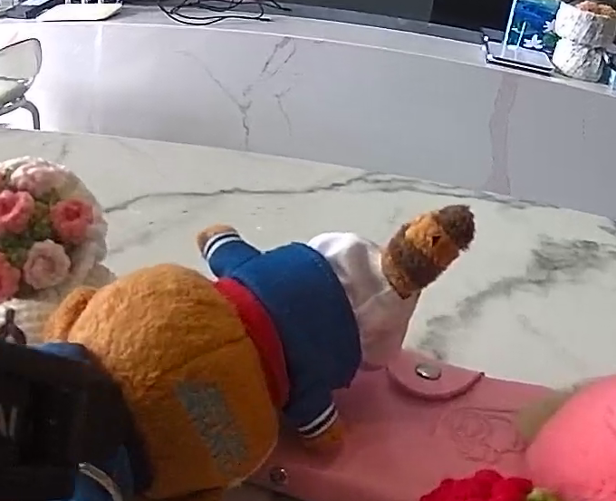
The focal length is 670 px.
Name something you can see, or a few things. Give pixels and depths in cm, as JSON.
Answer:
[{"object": "crocheted bouquet", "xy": [13, 240], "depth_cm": 21.5}, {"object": "pink case", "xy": [395, 448], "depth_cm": 21.0}, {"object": "brown plush bear", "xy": [214, 368], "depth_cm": 17.6}]

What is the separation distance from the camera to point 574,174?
1.393 metres

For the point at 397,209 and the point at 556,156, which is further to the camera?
the point at 556,156

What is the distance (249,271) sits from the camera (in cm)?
20.0

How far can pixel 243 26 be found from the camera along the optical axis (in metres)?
1.450

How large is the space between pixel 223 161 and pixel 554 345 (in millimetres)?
260

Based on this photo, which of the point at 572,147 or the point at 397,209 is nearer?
the point at 397,209

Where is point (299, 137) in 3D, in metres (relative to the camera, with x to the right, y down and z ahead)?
(-0.024, -0.248, 1.485)

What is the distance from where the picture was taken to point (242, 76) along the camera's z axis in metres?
1.447

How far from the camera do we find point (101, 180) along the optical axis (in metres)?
0.428

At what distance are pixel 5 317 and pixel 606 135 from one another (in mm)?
1372

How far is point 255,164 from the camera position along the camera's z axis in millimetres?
462

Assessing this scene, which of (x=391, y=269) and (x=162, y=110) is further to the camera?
(x=162, y=110)

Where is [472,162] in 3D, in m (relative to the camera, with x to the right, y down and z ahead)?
(0.347, -0.194, 1.432)

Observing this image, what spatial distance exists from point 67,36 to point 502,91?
98.5 centimetres

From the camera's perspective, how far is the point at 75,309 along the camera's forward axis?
19.3 centimetres

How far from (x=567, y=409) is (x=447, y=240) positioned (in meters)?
0.063

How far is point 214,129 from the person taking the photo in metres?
1.512
